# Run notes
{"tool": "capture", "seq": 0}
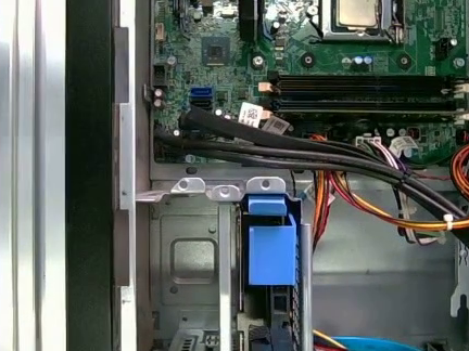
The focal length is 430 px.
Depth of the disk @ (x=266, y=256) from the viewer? approximately 0.188 metres
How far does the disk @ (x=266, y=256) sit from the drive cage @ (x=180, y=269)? approximately 0.169 metres
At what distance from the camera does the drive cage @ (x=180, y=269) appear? approximately 0.342 metres
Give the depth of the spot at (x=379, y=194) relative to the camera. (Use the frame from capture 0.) approximately 0.345 metres
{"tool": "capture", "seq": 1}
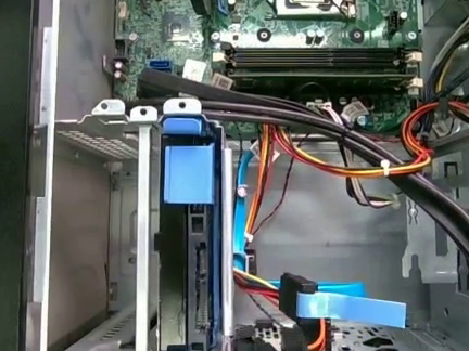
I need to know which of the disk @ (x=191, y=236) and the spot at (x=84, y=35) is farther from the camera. the spot at (x=84, y=35)
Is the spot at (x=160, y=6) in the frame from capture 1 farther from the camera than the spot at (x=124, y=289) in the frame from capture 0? yes
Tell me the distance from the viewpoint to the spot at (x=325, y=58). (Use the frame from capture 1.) approximately 0.334 metres
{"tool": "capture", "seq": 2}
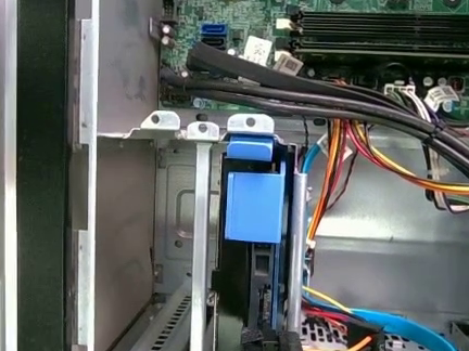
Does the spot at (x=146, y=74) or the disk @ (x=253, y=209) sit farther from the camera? the spot at (x=146, y=74)
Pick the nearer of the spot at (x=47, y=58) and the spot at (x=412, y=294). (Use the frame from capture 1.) the spot at (x=47, y=58)
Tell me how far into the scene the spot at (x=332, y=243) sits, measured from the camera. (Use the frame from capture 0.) approximately 0.345 metres
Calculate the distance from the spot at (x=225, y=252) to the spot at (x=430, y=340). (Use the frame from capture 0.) approximately 0.244 metres
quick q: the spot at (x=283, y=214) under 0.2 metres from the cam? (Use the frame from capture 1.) no
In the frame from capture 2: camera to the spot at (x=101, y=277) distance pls approximately 0.218 metres
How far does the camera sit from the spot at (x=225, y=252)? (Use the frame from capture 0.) approximately 0.193 metres
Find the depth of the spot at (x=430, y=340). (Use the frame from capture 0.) approximately 0.344 metres
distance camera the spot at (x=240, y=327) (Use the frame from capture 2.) approximately 0.169 metres
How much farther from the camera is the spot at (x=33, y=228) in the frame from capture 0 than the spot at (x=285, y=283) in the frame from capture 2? 0.172 metres
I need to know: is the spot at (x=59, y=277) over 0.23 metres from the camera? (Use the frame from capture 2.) no
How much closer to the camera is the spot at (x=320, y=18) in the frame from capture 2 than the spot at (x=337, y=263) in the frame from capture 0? 0.064 metres
